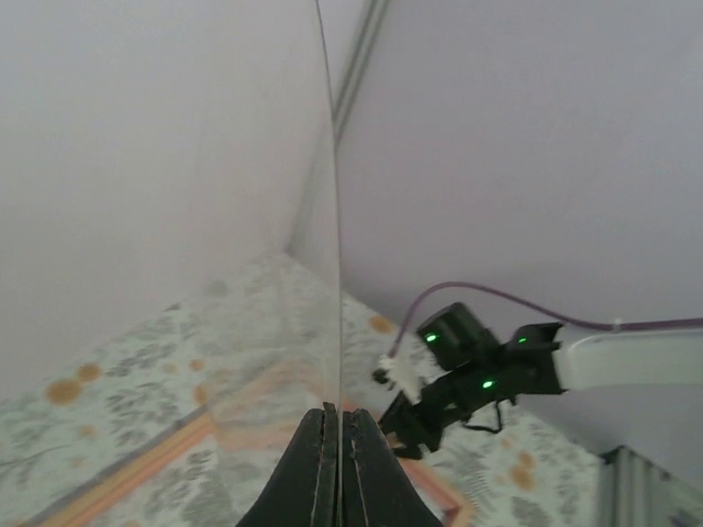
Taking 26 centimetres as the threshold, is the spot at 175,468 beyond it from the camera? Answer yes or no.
Yes

